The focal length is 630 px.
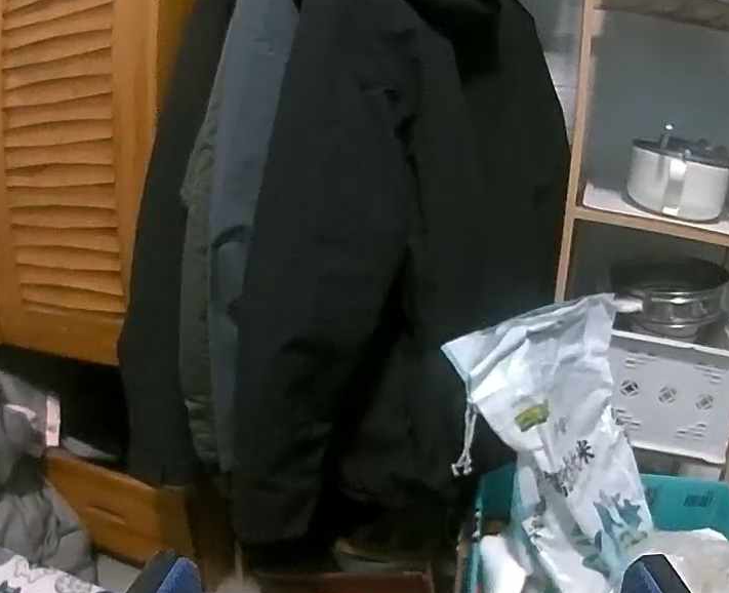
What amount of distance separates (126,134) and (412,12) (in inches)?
15.23

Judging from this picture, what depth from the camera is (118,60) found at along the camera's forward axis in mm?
744

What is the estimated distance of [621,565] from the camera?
0.60m

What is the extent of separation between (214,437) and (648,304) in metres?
0.63

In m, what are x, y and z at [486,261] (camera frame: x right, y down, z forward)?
(0.138, -0.042, 0.713)

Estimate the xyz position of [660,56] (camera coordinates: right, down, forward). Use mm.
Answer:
(487, -426, 942)

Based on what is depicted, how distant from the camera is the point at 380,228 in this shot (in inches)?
26.03

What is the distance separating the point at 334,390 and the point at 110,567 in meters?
0.70

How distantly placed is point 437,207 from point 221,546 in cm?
70.6

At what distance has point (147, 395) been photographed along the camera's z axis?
773mm

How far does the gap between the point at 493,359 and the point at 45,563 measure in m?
0.85

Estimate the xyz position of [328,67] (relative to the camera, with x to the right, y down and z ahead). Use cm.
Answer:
(-4.0, -24.4, 64.1)

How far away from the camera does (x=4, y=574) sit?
548 mm

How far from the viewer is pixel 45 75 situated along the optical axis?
0.79 meters

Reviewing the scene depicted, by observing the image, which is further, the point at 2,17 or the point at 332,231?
the point at 2,17

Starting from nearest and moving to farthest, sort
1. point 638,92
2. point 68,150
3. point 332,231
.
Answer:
point 332,231 → point 68,150 → point 638,92

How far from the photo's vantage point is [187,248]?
0.70 meters

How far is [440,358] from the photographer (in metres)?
0.69

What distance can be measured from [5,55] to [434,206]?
69.7cm

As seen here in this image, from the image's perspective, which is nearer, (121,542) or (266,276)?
(266,276)

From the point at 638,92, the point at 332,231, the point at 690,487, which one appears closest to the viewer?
the point at 332,231

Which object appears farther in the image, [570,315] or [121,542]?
[121,542]

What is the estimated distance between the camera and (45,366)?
3.637 ft
